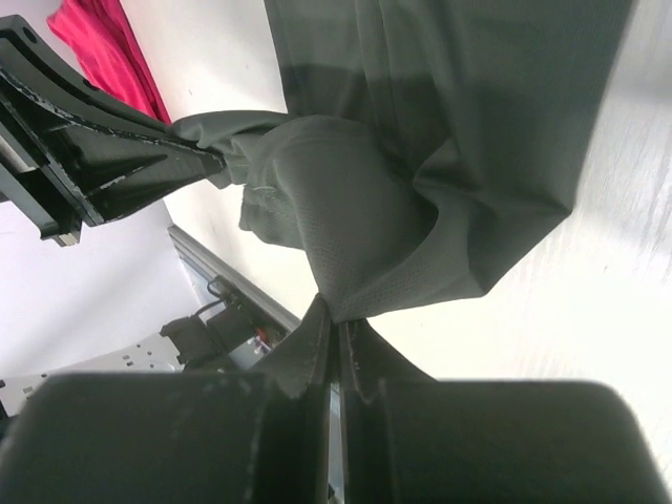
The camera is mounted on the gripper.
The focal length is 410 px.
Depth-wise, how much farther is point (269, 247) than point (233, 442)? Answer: Estimated 0.445 meters.
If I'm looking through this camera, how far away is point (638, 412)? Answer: The depth is 0.210 meters.
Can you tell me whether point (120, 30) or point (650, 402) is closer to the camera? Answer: Looks like point (650, 402).
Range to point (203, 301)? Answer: Point (203, 301) sits about 0.930 meters away.
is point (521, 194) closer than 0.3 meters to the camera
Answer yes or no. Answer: Yes.
